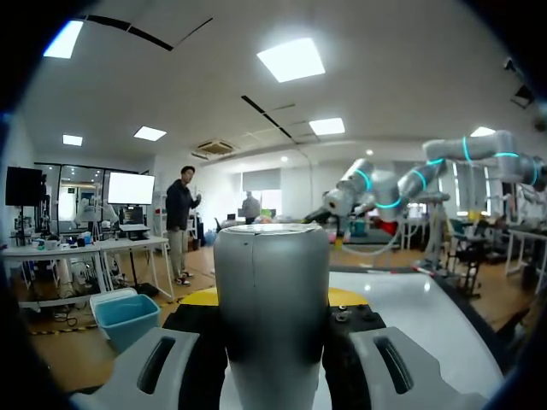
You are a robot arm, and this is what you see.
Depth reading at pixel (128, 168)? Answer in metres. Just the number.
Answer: 3.91
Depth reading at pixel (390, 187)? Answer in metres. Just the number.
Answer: 0.52
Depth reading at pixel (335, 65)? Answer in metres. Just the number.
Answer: 1.47
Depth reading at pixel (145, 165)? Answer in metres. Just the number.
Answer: 4.06
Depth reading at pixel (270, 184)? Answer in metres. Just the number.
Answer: 5.45
